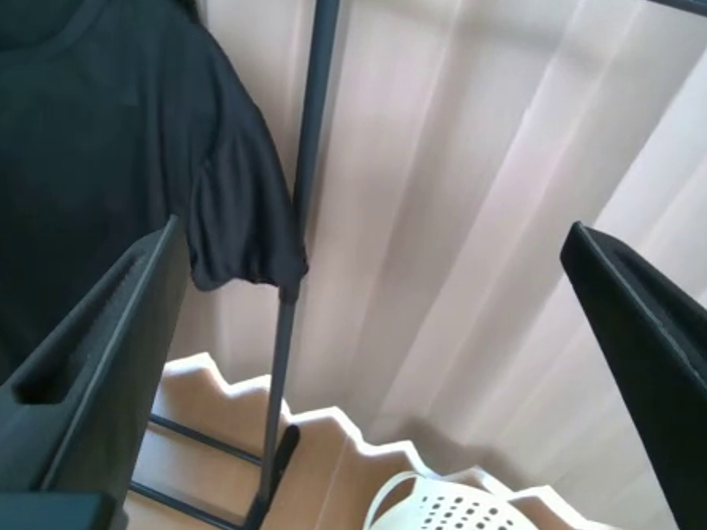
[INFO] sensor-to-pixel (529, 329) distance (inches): 36.6
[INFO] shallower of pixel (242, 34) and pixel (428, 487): pixel (242, 34)
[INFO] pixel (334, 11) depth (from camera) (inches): 18.0
